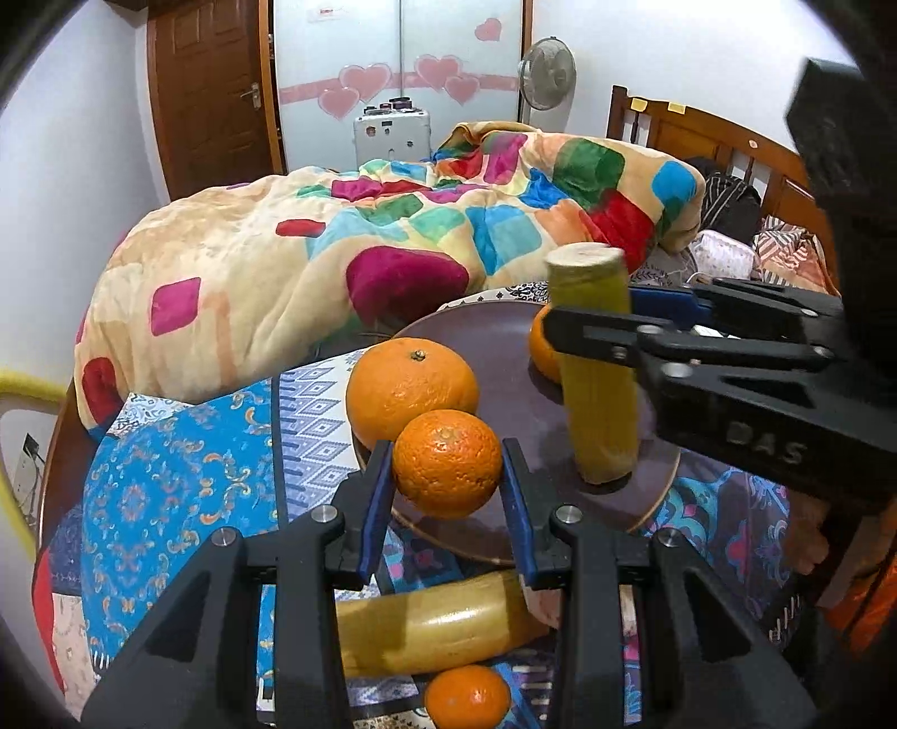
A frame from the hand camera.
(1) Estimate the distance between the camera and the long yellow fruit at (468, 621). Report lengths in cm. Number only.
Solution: 9.9
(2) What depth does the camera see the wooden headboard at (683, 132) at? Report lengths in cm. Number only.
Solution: 89.6
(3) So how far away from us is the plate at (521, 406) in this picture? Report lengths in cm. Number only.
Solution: 20.8
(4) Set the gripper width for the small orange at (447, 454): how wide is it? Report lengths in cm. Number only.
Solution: 3.4
